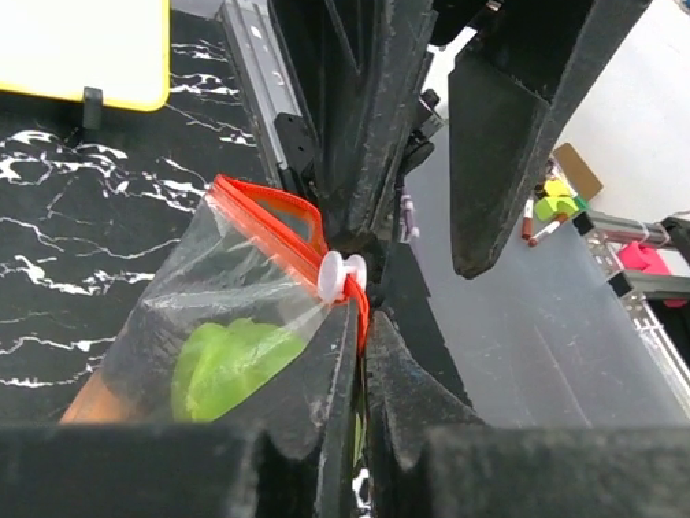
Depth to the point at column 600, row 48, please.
Depth: 13.6 cm.
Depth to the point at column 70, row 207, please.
Depth: 41.3 cm.
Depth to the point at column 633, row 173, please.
Depth: 232.6 cm.
